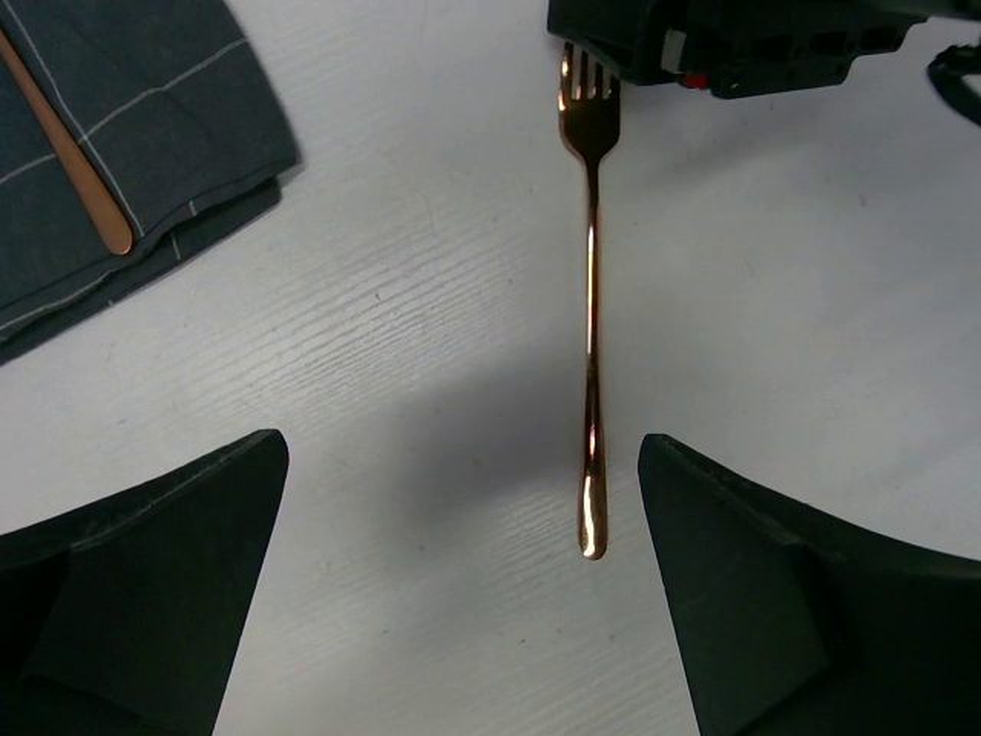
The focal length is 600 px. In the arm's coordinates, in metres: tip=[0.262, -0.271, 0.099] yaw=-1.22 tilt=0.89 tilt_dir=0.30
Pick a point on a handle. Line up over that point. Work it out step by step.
Handle: at (71, 154)
Spot straight below the gripper: (456, 423)
Error right in the picture ≈ -0.141 m
Error up in the picture ≈ 0.097 m
Picture right, in the arm's axes = (cos(yaw), sin(yaw)) = (cos(-1.22), sin(-1.22)) = (0.344, -0.939)
Picture up, in the arm's axes = (-sin(yaw), cos(yaw)) = (0.939, 0.344)
Move = error right * picture right + error up * picture up = -0.141 * (0.344, -0.939) + 0.097 * (0.939, 0.344) = (0.043, 0.166) m
Goal = tip + move = (0.262, -0.271) + (0.043, 0.166) = (0.305, -0.105) m
Distance to move = sqrt(0.043^2 + 0.166^2) = 0.171 m
Lined up before moving (within 0.02 m)? 0.171 >= 0.02, so no
